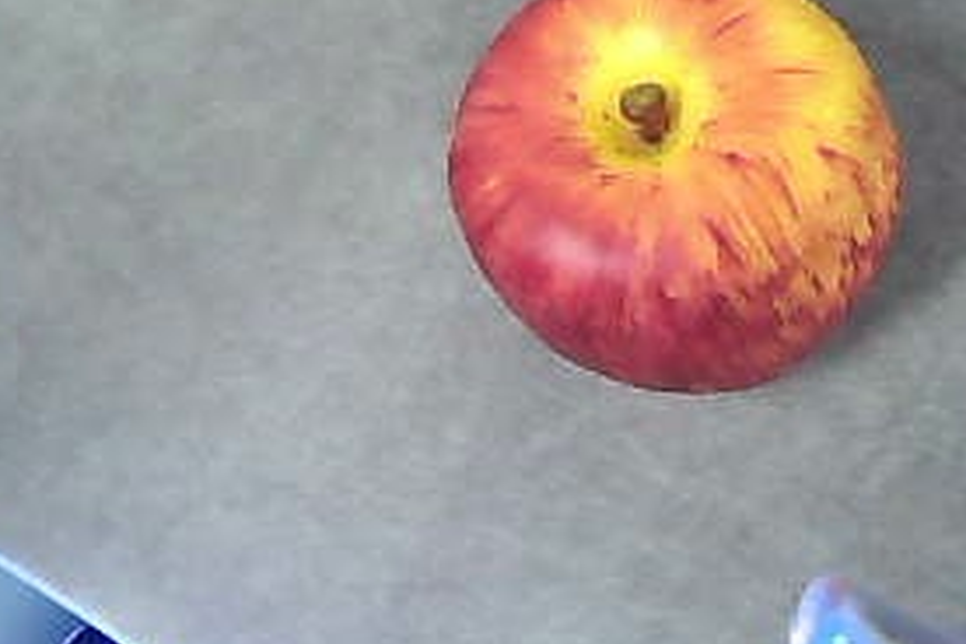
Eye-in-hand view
The real width of the apple is roughly 2.9 inches.
The depth at the apple is 9.9 inches.
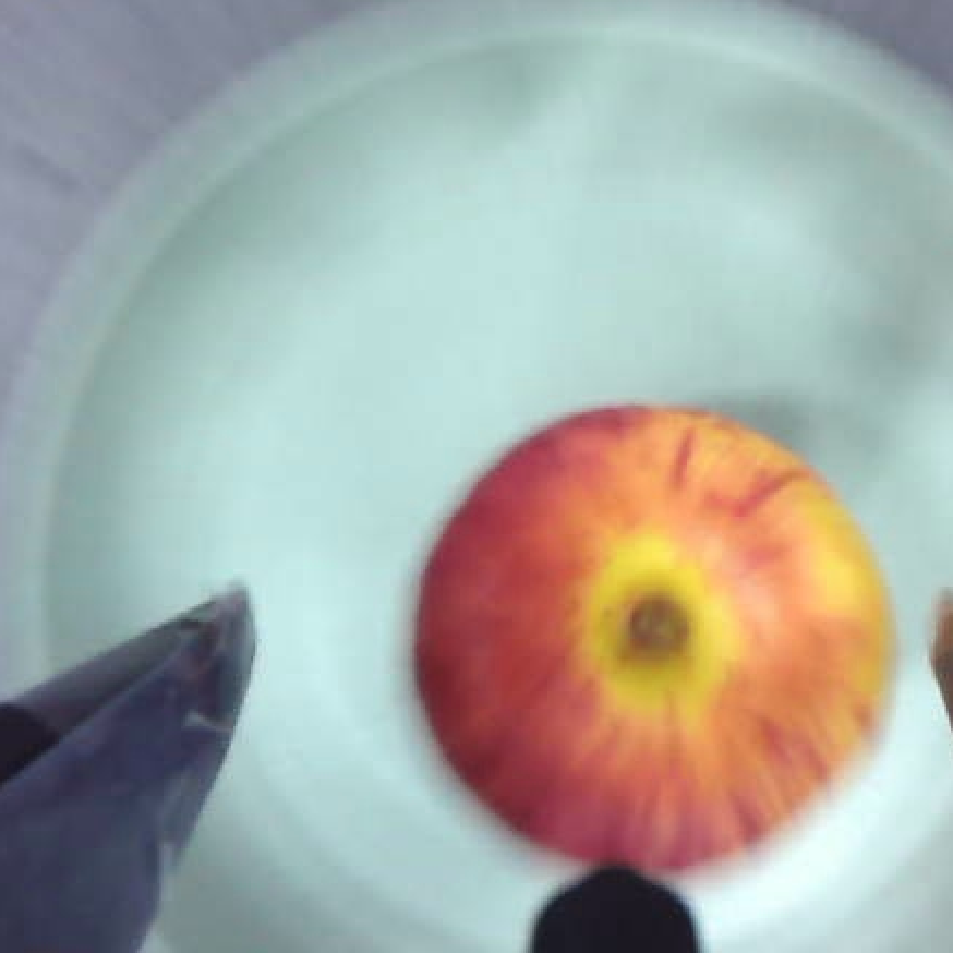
The depth at the apple is 4.6 inches.
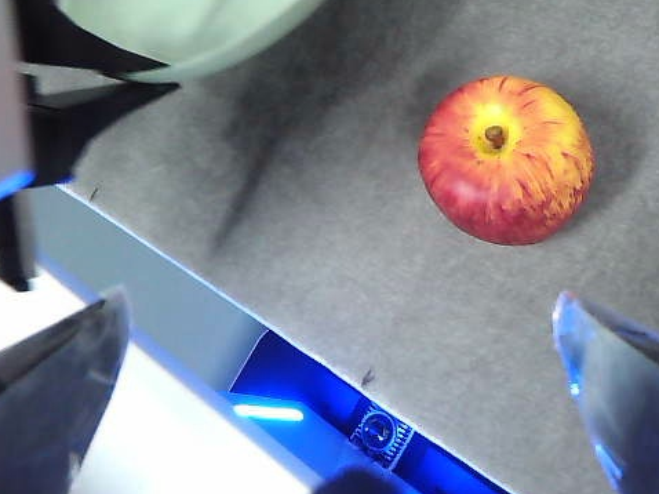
The depth at the apple is 9.9 inches.
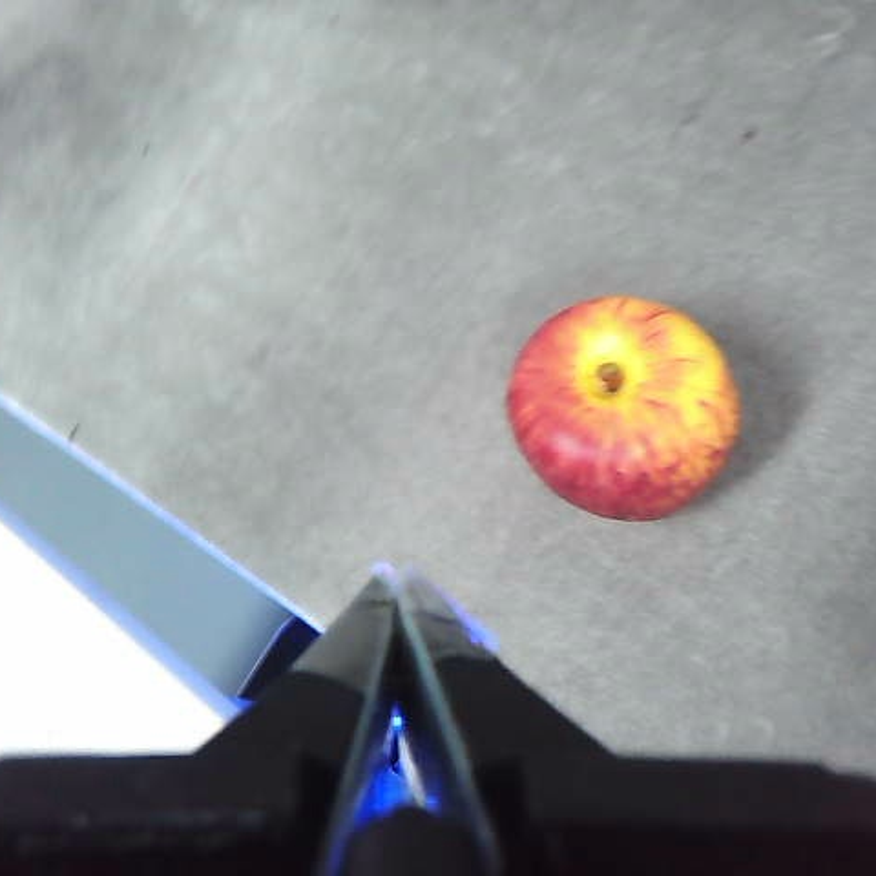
The depth at the apple is 9.9 inches.
